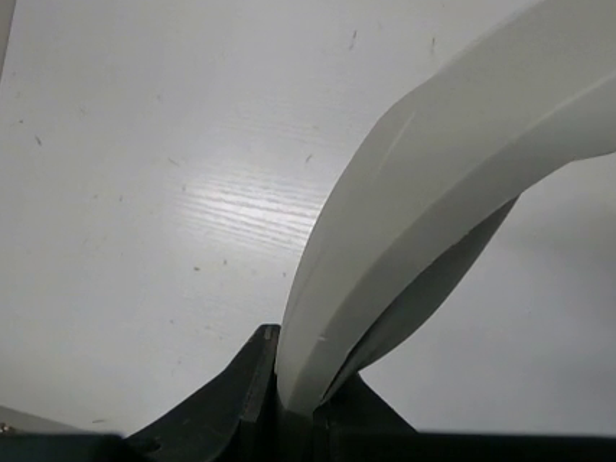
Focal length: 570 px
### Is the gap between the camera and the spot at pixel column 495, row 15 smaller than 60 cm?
yes

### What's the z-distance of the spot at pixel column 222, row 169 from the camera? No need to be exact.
It's 48 cm away.

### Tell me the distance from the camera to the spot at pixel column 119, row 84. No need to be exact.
50 cm or so.

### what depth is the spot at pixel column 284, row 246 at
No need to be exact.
47 cm, roughly.

